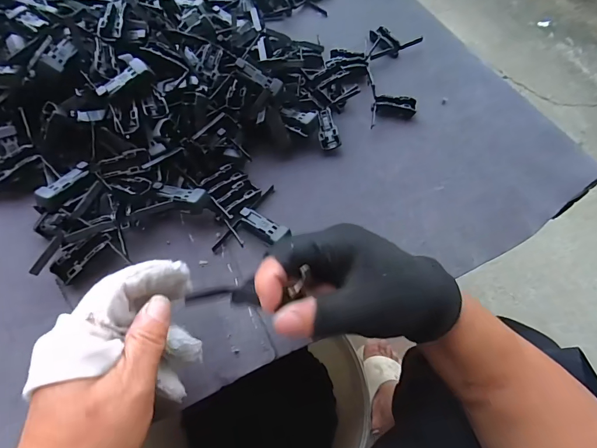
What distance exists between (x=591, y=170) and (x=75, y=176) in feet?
1.660

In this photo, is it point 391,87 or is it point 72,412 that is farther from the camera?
point 391,87

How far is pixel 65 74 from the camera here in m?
0.328

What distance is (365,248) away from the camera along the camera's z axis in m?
0.221

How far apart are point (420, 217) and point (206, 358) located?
9.01 inches

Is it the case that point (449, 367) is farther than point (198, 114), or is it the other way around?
point (198, 114)

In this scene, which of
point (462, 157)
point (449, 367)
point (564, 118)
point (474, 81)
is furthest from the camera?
point (564, 118)

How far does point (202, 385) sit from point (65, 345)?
0.110 m

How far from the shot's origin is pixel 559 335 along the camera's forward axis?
2.814 ft

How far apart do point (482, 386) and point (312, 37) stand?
1.387 feet

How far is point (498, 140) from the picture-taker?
41.8 cm

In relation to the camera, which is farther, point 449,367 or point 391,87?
point 391,87

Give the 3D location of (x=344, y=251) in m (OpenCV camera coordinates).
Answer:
(0.027, 0.016, 0.220)

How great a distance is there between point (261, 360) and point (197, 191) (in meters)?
0.148

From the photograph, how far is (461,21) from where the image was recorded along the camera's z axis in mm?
1304

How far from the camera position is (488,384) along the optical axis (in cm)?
24.9

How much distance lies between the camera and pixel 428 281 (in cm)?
23.2

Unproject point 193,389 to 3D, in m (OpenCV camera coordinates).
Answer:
(-0.076, 0.120, 0.269)

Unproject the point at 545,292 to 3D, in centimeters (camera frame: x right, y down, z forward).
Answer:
(58.9, 16.4, 88.6)

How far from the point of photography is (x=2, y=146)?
1.098ft

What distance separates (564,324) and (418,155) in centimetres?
74.0

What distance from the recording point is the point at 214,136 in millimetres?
358

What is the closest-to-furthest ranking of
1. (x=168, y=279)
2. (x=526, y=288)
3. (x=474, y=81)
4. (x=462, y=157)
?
(x=168, y=279) < (x=462, y=157) < (x=474, y=81) < (x=526, y=288)
